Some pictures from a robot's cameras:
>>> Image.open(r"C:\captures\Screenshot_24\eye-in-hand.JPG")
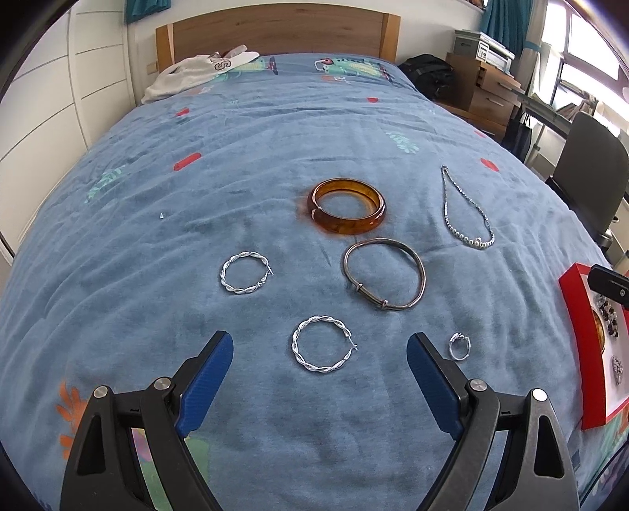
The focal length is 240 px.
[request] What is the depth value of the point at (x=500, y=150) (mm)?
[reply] 479 millimeters
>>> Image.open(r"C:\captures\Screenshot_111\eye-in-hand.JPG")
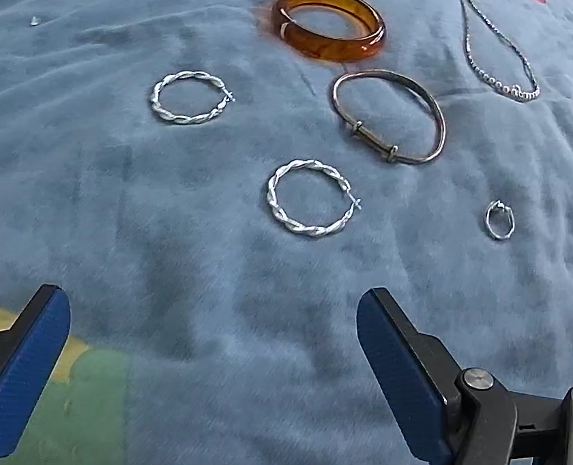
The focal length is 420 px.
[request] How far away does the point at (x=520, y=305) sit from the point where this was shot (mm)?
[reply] 180 millimeters
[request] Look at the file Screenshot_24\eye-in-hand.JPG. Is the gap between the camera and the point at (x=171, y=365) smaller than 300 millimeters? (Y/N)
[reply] Y
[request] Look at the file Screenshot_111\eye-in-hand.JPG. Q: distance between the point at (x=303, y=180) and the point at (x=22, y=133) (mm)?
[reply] 136 millimeters
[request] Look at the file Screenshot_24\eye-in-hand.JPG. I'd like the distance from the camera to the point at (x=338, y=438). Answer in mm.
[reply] 117 millimeters
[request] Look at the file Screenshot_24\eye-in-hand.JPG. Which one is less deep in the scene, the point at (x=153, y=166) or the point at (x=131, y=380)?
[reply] the point at (x=131, y=380)
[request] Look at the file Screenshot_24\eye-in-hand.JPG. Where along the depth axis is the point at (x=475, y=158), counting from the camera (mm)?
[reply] 379 millimeters
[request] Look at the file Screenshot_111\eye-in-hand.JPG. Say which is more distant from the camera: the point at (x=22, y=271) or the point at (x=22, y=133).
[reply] the point at (x=22, y=133)
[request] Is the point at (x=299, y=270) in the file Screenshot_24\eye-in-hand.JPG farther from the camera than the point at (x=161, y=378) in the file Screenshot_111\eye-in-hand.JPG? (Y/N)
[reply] Y
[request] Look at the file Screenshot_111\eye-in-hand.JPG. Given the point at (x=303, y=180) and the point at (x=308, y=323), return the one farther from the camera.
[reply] the point at (x=303, y=180)
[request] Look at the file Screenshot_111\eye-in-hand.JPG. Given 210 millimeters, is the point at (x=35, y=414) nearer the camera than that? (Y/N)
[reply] Y
